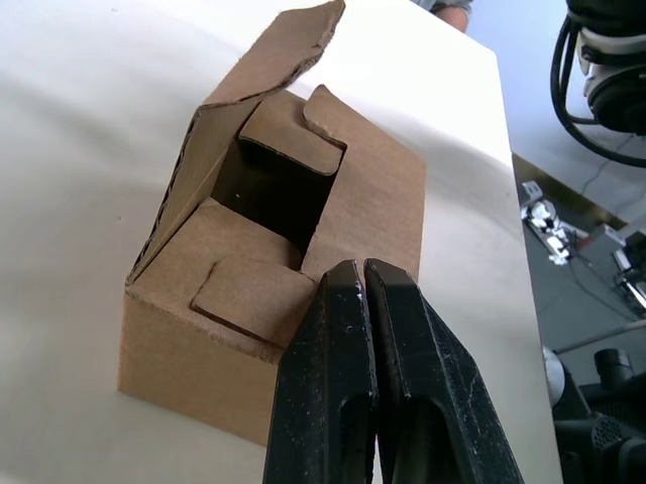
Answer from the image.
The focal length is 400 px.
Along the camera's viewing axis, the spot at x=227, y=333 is 3.3 in out.
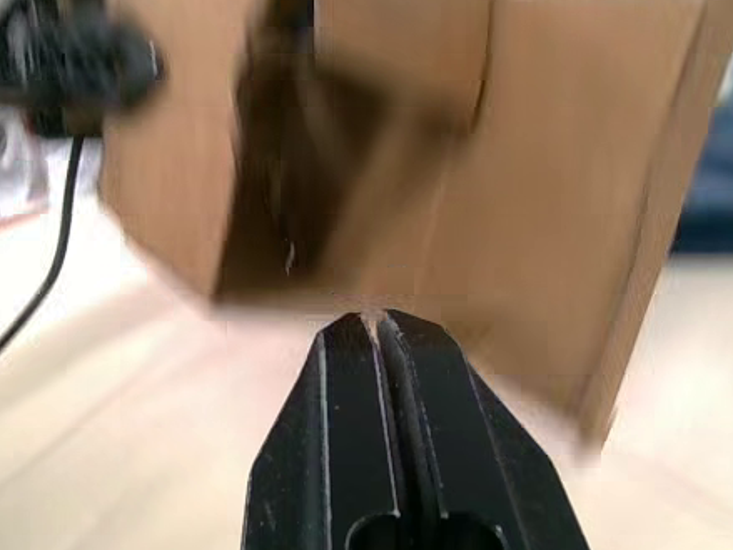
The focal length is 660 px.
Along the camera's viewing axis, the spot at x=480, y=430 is 2.7 in out.
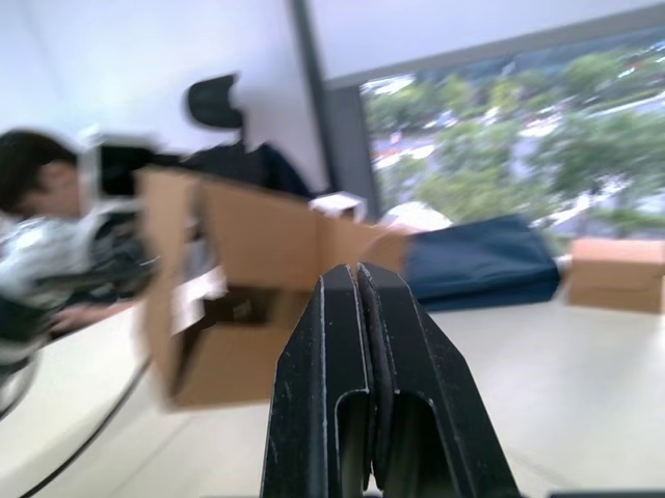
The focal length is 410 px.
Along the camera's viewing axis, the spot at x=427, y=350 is 2.6 in out.
